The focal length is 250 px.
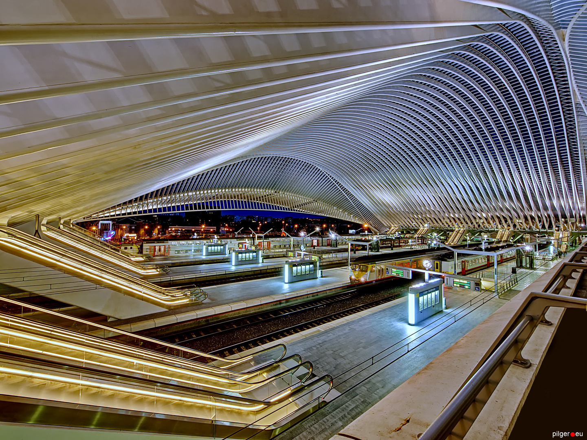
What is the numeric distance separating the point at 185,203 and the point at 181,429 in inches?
1575

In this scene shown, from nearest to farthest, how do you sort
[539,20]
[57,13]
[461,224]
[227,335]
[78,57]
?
[57,13]
[78,57]
[227,335]
[539,20]
[461,224]

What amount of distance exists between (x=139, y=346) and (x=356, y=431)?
9.19m

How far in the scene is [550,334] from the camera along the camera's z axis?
2428mm

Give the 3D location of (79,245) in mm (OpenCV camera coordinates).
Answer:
(-14510, 1724, 17078)

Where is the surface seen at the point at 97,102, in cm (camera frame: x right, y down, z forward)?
(-324, -194, 417)

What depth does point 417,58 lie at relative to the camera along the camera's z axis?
12039 mm

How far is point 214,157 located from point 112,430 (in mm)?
14770

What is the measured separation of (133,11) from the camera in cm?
269

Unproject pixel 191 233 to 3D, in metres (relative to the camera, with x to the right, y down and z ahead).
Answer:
(-24.88, 3.33, 61.62)

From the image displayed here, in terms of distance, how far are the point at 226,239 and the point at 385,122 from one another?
25.9 metres

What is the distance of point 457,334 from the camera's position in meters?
9.34

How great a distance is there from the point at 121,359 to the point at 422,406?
261 inches

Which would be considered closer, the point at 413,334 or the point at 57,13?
the point at 57,13

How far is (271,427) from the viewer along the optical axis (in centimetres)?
571

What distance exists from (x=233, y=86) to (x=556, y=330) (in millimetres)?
6043

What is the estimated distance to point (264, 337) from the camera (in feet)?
34.3

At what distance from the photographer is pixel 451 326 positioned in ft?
33.6

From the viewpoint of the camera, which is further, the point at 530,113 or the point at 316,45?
the point at 530,113

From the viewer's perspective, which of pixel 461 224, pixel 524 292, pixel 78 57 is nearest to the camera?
pixel 78 57

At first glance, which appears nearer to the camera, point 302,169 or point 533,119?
point 533,119

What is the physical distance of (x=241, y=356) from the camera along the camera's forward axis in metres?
8.76

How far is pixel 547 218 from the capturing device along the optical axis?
99.6 feet
